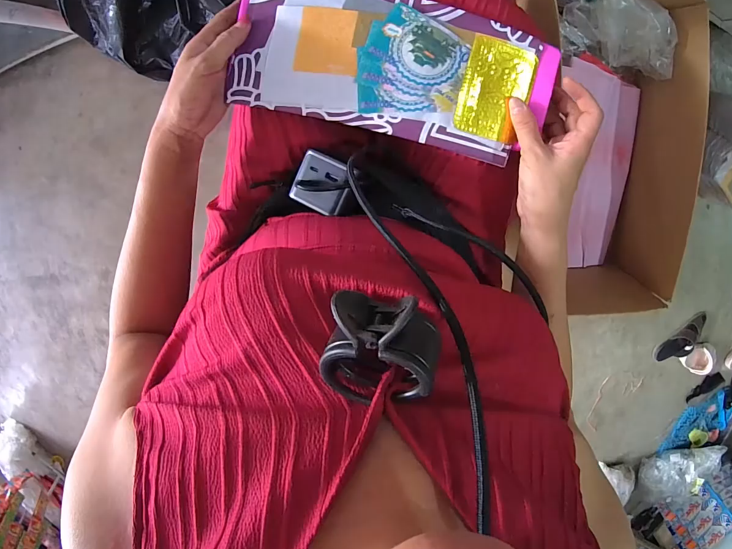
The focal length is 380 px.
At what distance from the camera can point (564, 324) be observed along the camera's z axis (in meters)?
0.342

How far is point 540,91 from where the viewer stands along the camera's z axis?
11.75 inches

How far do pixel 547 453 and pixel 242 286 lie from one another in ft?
0.607

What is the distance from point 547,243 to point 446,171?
0.386 ft

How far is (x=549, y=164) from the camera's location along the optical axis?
0.931 feet

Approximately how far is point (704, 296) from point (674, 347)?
0.714ft

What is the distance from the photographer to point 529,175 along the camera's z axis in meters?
0.298

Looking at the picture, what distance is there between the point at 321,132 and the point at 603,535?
1.286ft

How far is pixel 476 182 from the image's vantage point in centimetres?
34.5

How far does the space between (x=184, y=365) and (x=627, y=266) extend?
0.914 metres

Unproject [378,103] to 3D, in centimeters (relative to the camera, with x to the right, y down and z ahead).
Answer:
(0.8, -15.1, 30.9)

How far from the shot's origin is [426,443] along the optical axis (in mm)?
151

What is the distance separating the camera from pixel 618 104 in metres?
0.673

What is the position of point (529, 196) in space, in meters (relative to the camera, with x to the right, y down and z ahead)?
(0.141, -0.069, 0.303)

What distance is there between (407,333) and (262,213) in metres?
0.238

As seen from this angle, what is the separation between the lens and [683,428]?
1236mm

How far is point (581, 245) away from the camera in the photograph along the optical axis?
0.802 meters

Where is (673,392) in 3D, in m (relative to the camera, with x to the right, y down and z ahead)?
(1.278, 0.501, 1.136)
